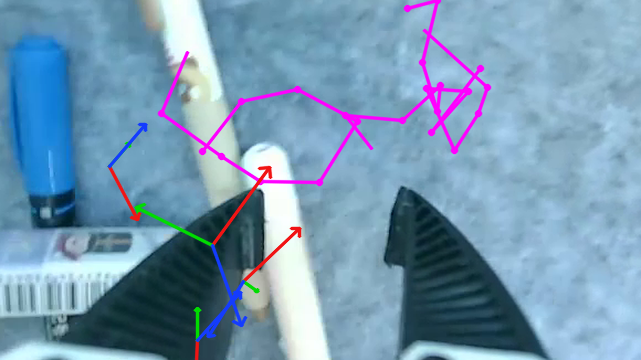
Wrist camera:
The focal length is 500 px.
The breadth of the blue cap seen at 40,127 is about 1.5 centimetres.
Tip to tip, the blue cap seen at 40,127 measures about 4.0 centimetres.
